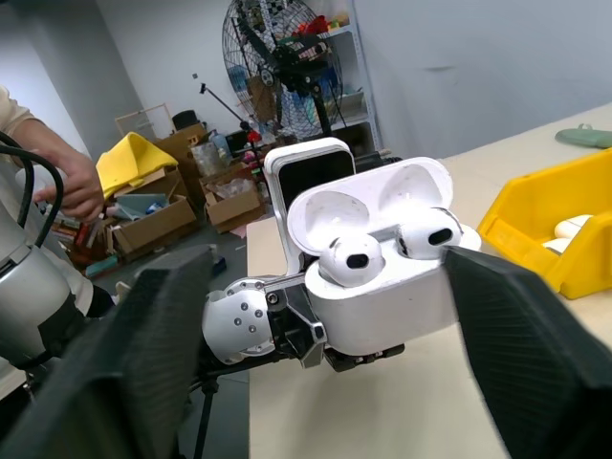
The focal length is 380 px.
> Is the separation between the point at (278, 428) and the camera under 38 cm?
Yes.
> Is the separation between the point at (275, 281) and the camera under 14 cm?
No.
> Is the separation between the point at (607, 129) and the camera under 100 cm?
Yes.
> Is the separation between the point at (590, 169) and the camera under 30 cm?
No.
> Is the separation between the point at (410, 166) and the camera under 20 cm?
Yes.
